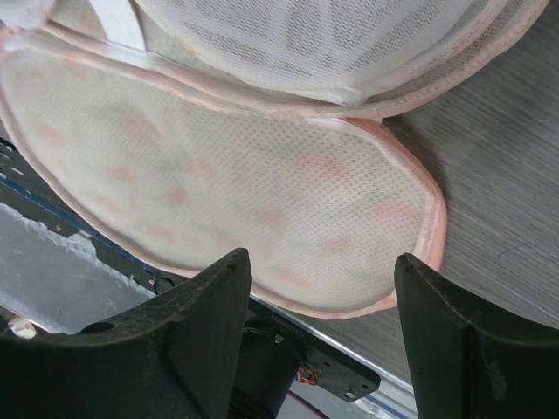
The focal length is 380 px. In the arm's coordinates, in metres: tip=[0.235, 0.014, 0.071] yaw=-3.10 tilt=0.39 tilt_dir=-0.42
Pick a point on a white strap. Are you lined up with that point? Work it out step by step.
White strap: at (128, 34)
Where the gripper would land: (365, 174)
Gap right in the picture ≈ -0.121 m
Gap up in the picture ≈ 0.060 m
Picture right, in the arm's axes = (cos(yaw), sin(yaw)) = (cos(-3.10), sin(-3.10)) = (-0.999, -0.042)
Picture up, in the arm's axes = (-sin(yaw), cos(yaw)) = (0.042, -0.999)
Move = gap right · picture right + gap up · picture up = -0.121 · (-0.999, -0.042) + 0.060 · (0.042, -0.999) = (0.123, -0.055) m
Goal = tip + move = (0.235, 0.014) + (0.123, -0.055) = (0.358, -0.041) m
Length of the move = √(0.123² + (-0.055)²) = 0.135 m
Lined up (within 0.02 m)? 0.135 ≥ 0.02, so no
